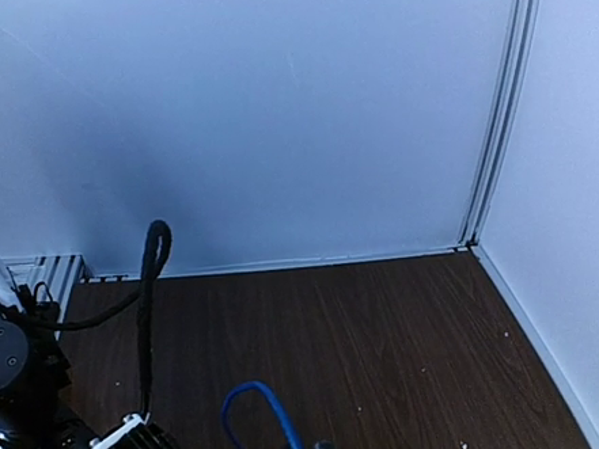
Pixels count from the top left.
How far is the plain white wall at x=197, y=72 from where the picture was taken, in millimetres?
603
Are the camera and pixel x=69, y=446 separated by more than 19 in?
Nope
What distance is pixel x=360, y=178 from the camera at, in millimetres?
752
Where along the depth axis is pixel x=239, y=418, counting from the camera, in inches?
20.9
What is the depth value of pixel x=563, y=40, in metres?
0.545
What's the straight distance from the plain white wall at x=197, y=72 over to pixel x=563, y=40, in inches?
20.5
